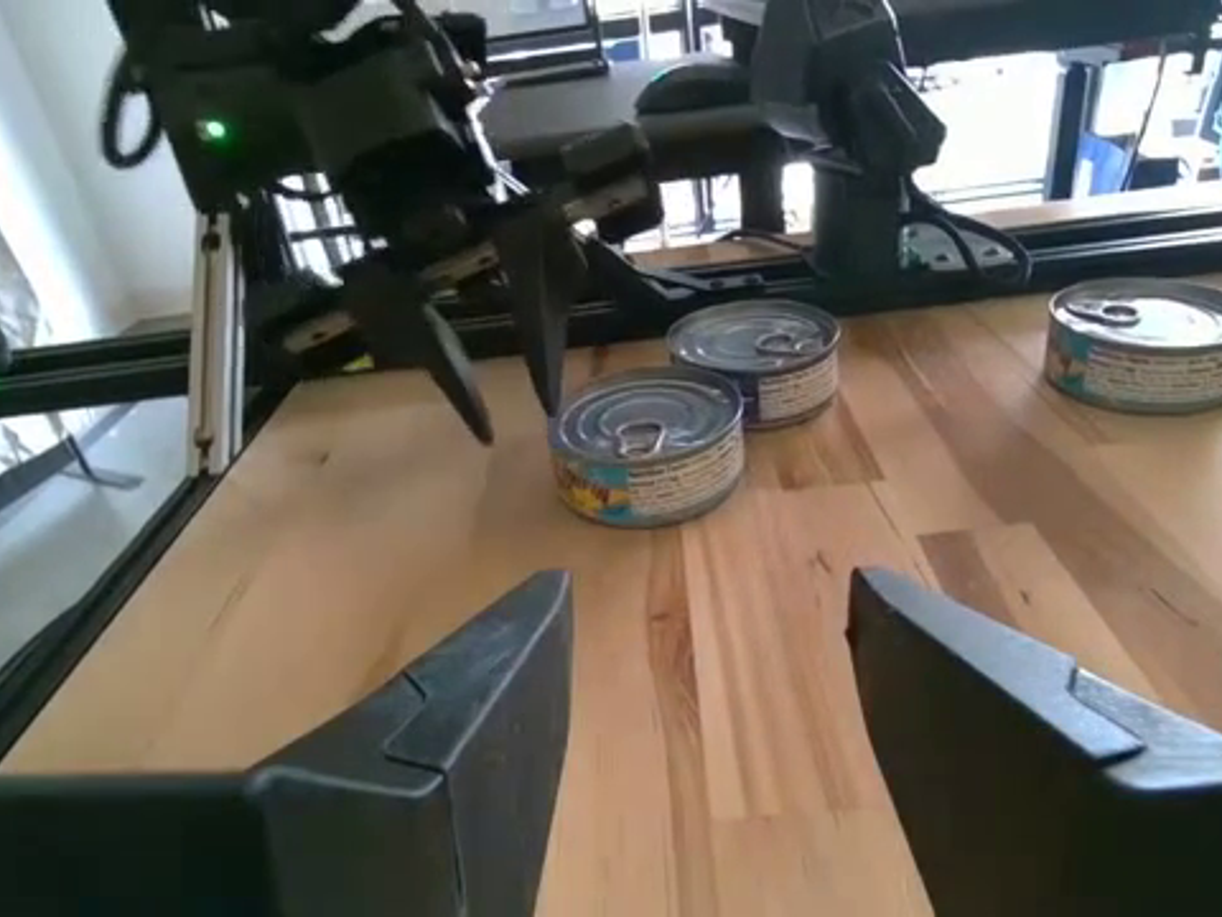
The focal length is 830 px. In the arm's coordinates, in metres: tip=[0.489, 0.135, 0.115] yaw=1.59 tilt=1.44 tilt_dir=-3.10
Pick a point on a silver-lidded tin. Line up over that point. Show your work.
Silver-lidded tin: pixel (1151, 340)
Where the gripper would land: below the picture
Gap right in the picture ≈ 0.202 m
Gap up in the picture ≈ 0.254 m
Picture right, in the arm's axes = (cos(yaw), sin(yaw)) = (cos(1.59), sin(1.59)) = (-0.019, 1.000)
Picture up, in the arm's axes = (-sin(yaw), cos(yaw)) = (-1.000, -0.019)
Move = gap right * picture right + gap up * picture up = 0.202 * (-0.019, 1.000) + 0.254 * (-1.000, -0.019) = (-0.258, 0.197) m
Goal = tip + move = (0.489, 0.135) + (-0.258, 0.197) = (0.231, 0.332) m
Distance to move = sqrt((-0.258)^2 + 0.197^2) = 0.325 m
Lined up before moving (within 0.02 m)? 0.325 >= 0.02, so no
